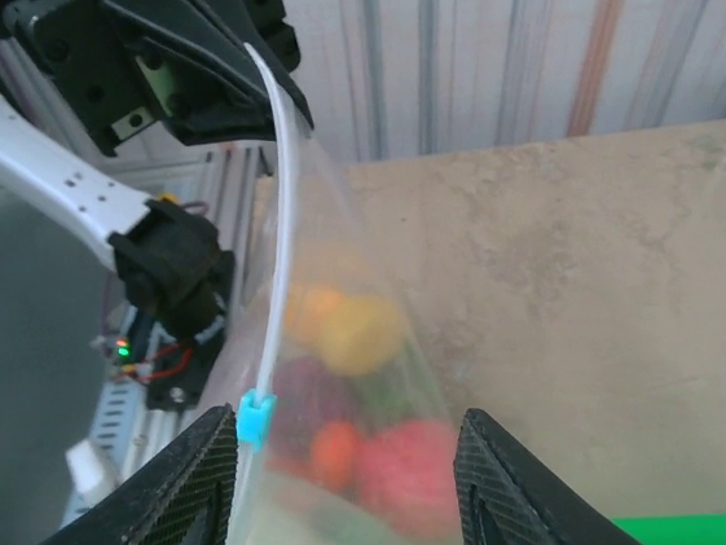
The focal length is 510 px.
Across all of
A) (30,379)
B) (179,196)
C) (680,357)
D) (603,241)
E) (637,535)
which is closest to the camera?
(637,535)

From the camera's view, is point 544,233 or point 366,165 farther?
point 366,165

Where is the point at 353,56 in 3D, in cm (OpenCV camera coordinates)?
(-1.2, -28.3, 66.0)

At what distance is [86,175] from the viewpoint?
0.43 metres

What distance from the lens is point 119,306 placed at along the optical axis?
57.1 centimetres

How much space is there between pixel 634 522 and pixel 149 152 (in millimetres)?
726

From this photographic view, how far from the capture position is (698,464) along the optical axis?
409 millimetres

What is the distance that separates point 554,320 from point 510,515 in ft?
1.53

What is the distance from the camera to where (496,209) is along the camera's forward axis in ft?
2.03

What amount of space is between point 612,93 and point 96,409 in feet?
2.51

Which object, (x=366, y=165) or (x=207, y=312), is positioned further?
(x=366, y=165)

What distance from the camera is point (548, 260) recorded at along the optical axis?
1.828 ft

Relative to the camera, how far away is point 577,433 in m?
0.43

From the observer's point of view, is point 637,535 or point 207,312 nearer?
point 637,535

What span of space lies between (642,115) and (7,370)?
887mm

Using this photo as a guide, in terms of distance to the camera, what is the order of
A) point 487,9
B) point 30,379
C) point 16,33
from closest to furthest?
point 16,33
point 30,379
point 487,9

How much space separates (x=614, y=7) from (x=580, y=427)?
20.47 inches

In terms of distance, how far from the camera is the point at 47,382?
510mm

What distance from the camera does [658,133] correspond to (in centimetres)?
68.7

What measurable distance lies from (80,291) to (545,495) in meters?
0.63

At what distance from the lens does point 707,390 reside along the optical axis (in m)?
0.45

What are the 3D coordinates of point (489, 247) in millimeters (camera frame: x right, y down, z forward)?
(142, -28, 577)

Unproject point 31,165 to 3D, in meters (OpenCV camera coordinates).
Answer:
(-0.284, -0.092, 0.422)
